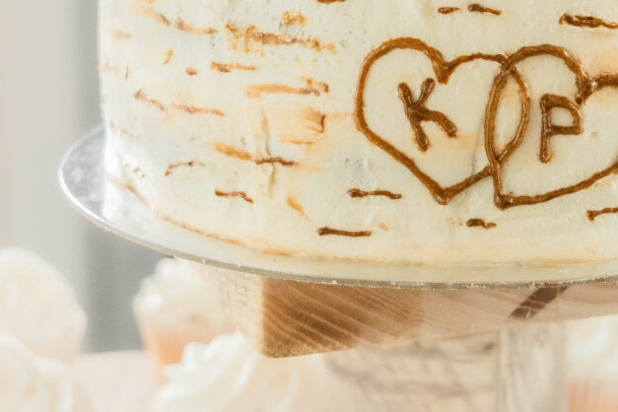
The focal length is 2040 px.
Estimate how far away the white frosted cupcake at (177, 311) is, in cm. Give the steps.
Edge pixels: (157, 265), (210, 341)
Physical size: about 3.8 cm
Apparent size = sqrt((210 - 157)^2 + (341 - 265)^2) = 93 px
Distance = focal length * physical size / apparent size = 2040 * 3.8 / 93 = 83.4 cm
